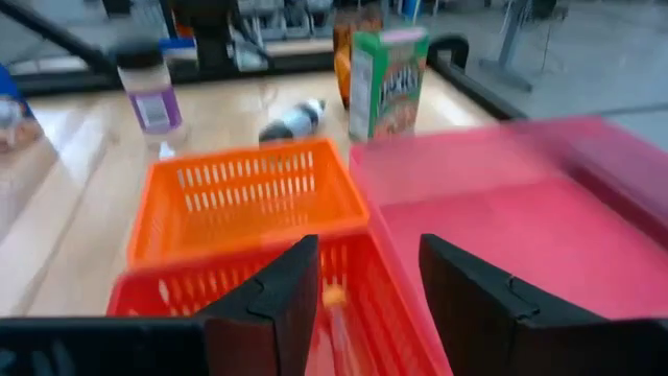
**Question:** Would the gripper have to move left or right to meet the pink tray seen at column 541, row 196?
**Answer:** right

**Question:** In the left-right direction, how far is the orange basket seen at column 233, row 200 from the fingers? Report lengths in cm. Positive means right.
**Answer:** -10.5

**Question:** 47 cm forward along the gripper axis — would that still leave it short of the orange basket seen at column 233, row 200? (yes/no)
**Answer:** No

**Question:** With 40 cm more along my pointing direction, would I still be short of the pink tray? (yes/no)
**Answer:** No

